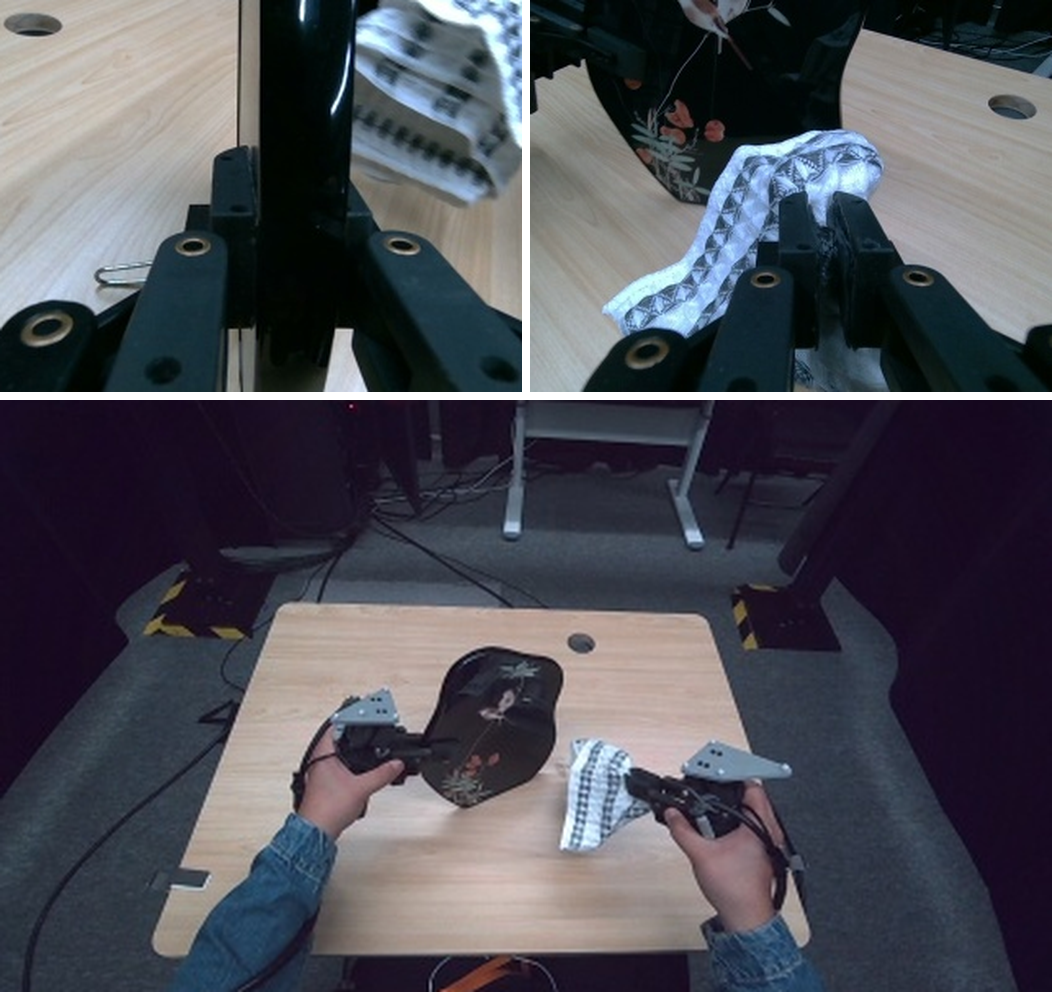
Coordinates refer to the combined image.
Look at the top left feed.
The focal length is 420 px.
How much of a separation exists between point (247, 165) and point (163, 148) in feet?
0.664

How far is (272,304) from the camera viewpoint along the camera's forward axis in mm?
78

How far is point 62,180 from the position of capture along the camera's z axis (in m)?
0.252

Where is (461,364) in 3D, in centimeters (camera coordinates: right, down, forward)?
(2.5, 2.1, 5.3)

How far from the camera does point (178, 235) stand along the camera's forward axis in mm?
79

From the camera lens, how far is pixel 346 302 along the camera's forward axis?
85mm

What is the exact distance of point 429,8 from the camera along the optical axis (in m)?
0.204

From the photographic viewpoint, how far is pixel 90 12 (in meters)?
0.421

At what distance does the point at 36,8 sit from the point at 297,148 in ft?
1.447

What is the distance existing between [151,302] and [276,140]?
0.108 ft

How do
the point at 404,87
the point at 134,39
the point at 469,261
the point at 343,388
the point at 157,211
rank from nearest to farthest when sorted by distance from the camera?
the point at 343,388 < the point at 404,87 < the point at 157,211 < the point at 469,261 < the point at 134,39

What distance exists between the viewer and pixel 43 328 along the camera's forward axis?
6.0 cm

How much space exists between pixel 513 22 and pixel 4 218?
283 mm

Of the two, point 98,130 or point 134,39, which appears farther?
point 134,39

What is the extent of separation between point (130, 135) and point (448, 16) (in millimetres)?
213

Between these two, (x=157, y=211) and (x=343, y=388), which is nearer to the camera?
(x=343, y=388)

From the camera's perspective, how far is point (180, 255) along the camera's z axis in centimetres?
7.3

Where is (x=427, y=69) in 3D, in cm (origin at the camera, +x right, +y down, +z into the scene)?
(8.6, -6.5, 21.7)

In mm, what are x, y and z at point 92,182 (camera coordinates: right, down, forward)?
(-106, -8, 257)

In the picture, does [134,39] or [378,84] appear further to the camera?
[134,39]

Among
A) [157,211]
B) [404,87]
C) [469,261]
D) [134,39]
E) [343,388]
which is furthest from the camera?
[134,39]

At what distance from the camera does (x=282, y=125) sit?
70mm
